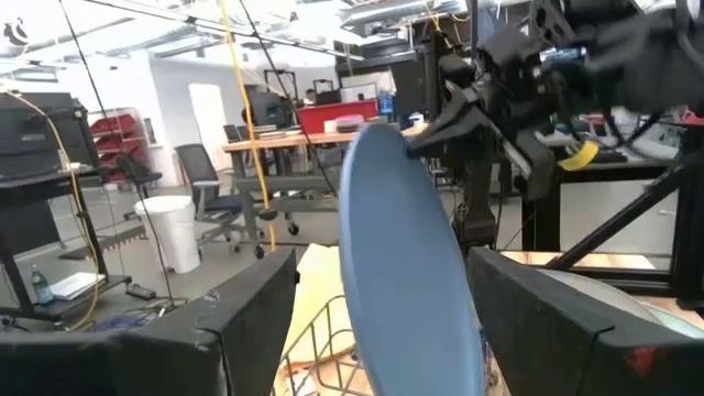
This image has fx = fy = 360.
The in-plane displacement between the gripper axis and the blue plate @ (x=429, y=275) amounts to 0.04 metres right and 0.09 metres down.
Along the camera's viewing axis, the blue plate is 0.26 metres out.
